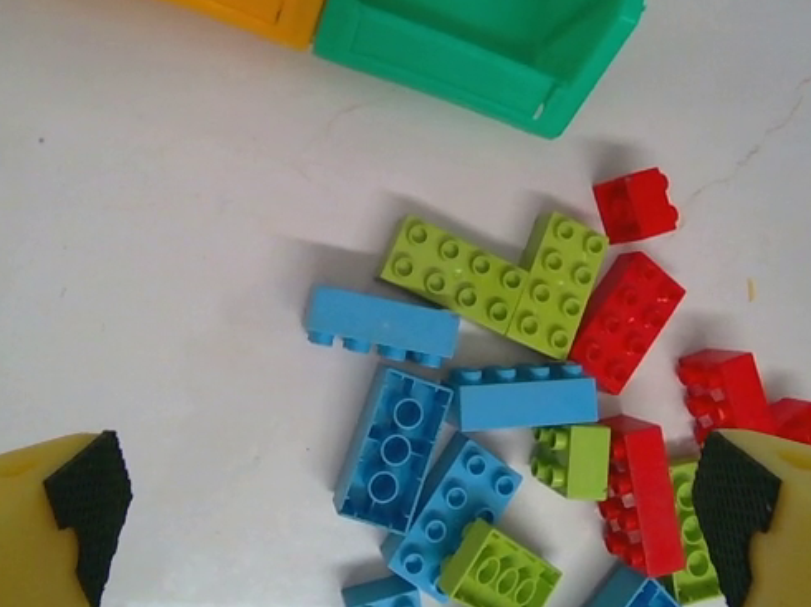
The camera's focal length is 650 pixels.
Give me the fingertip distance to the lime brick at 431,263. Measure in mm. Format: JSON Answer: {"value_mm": 203}
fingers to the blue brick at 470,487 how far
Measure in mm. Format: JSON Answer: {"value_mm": 211}
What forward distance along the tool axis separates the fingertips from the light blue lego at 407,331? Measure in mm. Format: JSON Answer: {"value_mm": 161}
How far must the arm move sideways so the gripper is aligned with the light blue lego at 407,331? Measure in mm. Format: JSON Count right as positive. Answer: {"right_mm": 2}
